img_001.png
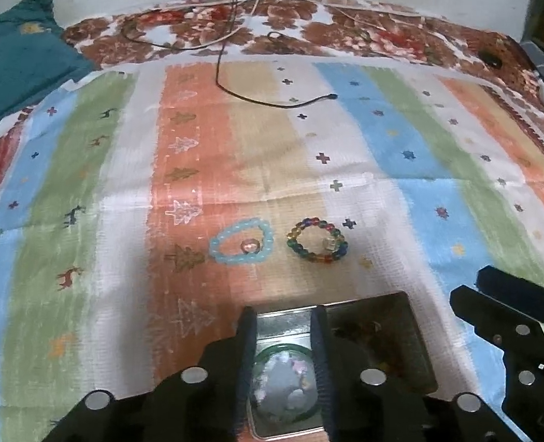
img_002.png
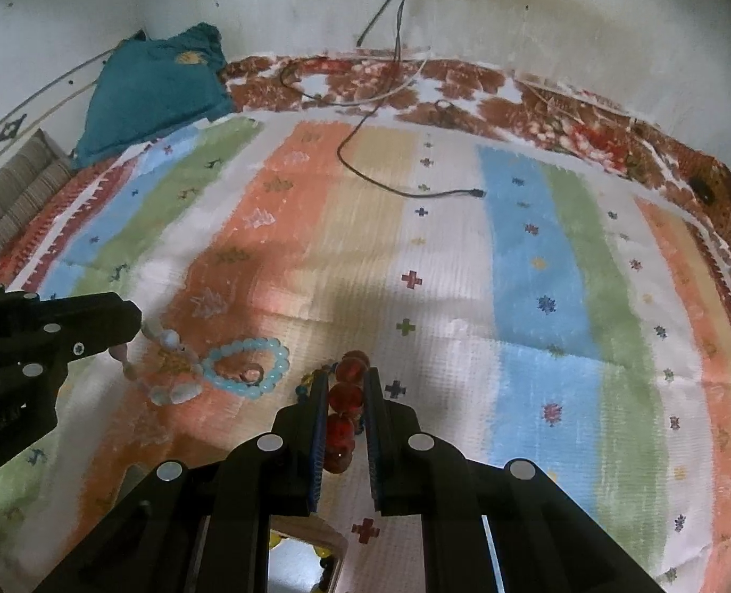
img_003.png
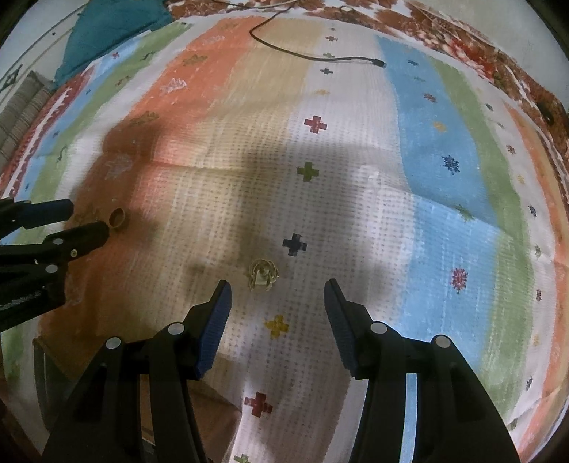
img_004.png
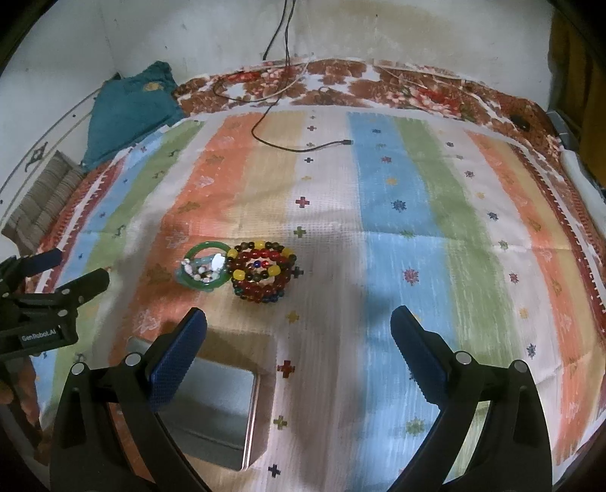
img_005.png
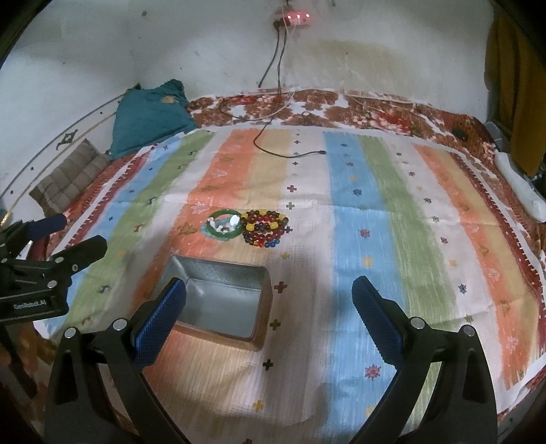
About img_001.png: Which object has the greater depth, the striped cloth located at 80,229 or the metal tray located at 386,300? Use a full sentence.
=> Of the pair the striped cloth located at 80,229 and the metal tray located at 386,300, the one farther out is the striped cloth.
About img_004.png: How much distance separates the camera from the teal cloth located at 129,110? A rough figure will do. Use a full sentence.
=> The picture puts the teal cloth located at 129,110 at a depth of 54 cm.
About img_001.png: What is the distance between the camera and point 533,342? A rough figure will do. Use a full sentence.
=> The range from the camera to point 533,342 is 9 cm.
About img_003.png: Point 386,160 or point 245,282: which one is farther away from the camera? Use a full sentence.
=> As for point 386,160 and point 245,282, the farther away is point 386,160.
